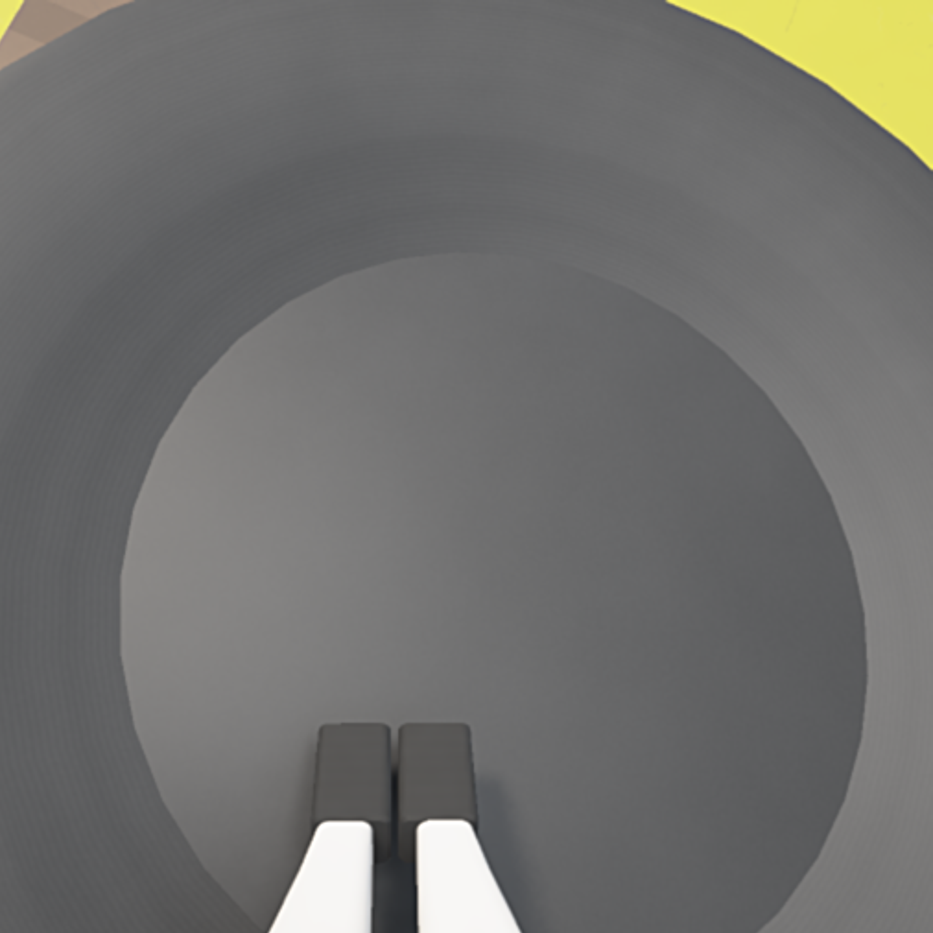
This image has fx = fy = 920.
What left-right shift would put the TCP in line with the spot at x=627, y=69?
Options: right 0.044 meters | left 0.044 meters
right 0.044 meters
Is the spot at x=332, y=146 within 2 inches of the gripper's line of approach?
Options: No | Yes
No
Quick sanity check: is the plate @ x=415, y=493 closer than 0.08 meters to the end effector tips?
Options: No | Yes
Yes
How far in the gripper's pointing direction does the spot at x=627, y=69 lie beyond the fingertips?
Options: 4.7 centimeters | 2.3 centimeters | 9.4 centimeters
9.4 centimeters
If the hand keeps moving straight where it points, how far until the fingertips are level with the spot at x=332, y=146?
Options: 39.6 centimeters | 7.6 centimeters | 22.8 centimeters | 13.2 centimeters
7.6 centimeters
